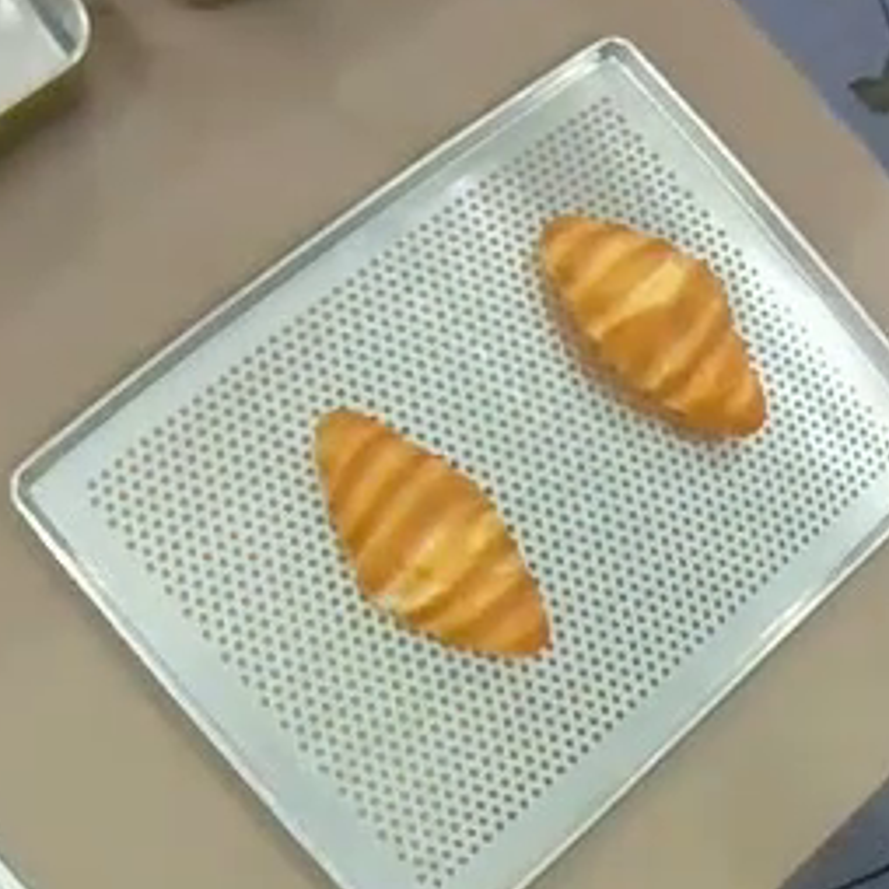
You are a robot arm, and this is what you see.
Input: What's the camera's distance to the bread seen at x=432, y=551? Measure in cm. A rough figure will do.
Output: 57 cm
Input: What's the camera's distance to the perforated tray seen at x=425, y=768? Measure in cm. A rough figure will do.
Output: 60 cm
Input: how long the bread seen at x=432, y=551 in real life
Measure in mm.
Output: 124 mm
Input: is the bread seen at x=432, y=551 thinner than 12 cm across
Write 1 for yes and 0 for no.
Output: 1
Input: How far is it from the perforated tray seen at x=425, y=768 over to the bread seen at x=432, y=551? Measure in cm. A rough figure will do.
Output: 11 cm
